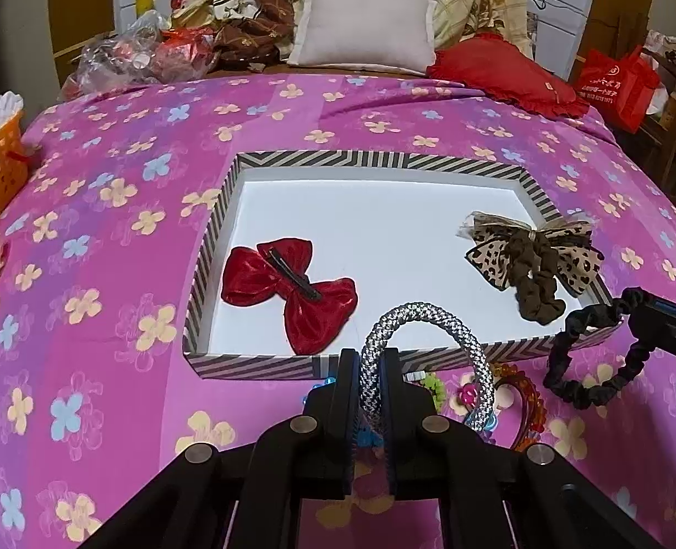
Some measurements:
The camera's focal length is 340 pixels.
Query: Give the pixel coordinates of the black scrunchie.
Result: 591,359
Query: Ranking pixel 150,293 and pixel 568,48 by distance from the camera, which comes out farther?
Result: Between pixel 150,293 and pixel 568,48, the greater distance from the camera belongs to pixel 568,48.
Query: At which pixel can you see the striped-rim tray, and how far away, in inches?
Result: 255,364, 7.4 inches
